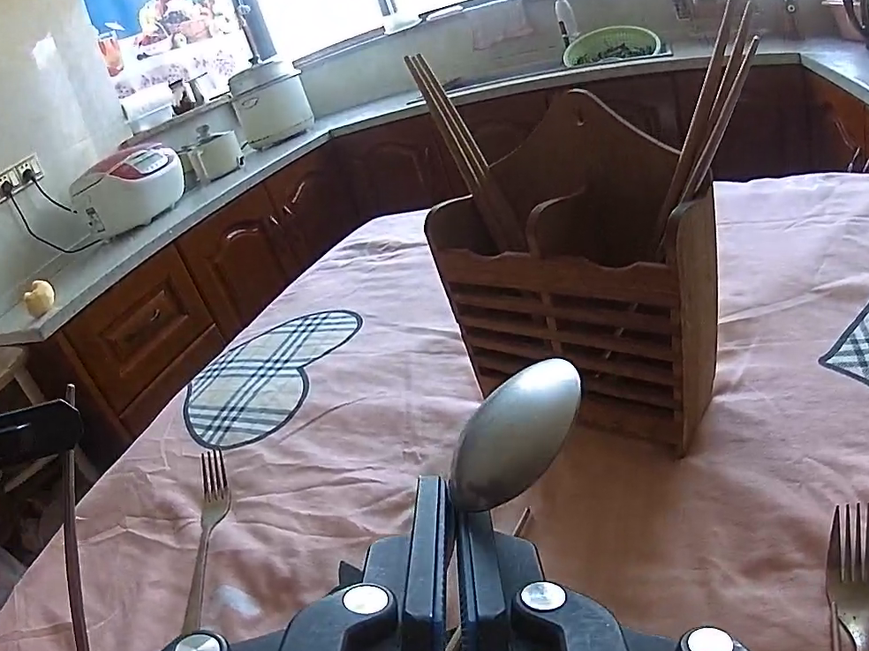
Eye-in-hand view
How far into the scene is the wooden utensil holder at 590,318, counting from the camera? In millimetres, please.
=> That's 267 mm.
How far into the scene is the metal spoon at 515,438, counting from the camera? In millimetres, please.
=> That's 106 mm.
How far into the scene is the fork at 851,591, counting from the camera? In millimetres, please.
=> That's 174 mm.
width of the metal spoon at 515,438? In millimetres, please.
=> About 19 mm, judging by the image.
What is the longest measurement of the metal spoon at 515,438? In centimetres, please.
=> Best guess, 3.9 cm.
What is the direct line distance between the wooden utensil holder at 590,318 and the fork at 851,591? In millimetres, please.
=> Best guess: 190 mm.
